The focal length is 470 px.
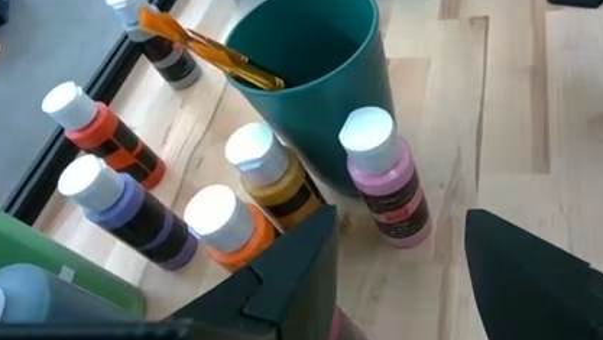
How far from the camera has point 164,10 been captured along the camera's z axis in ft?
1.786

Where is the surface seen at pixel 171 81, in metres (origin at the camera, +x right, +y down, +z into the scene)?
(-0.120, -0.083, 0.454)

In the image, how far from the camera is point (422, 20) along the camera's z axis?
393 millimetres

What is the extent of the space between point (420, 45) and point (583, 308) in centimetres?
34.7

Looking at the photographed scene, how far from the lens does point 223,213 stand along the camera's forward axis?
22.3 cm

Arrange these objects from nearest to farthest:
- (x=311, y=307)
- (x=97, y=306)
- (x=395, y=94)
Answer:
(x=311, y=307) → (x=97, y=306) → (x=395, y=94)

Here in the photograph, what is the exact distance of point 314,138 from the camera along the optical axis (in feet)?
0.825

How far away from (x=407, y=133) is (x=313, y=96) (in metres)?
0.130

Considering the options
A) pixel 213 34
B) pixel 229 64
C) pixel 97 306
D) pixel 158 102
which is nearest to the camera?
pixel 97 306

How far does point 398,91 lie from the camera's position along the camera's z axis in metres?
0.358

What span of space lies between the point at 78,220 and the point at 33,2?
3013 millimetres

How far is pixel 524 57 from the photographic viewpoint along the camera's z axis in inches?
13.06

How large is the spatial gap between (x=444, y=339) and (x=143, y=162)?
25.7cm

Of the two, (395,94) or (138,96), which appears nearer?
(395,94)

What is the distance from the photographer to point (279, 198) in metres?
0.256

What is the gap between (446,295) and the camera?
0.261 metres

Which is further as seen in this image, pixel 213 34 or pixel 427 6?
pixel 213 34

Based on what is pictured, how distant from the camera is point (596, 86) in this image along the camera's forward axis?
295 millimetres

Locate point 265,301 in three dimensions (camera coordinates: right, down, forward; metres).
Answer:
(-0.005, 0.018, 0.065)

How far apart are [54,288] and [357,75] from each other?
154 mm

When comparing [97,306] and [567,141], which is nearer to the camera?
[97,306]

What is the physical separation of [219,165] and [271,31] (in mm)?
139

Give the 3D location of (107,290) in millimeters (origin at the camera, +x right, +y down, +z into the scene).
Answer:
(-116, 72, 302)
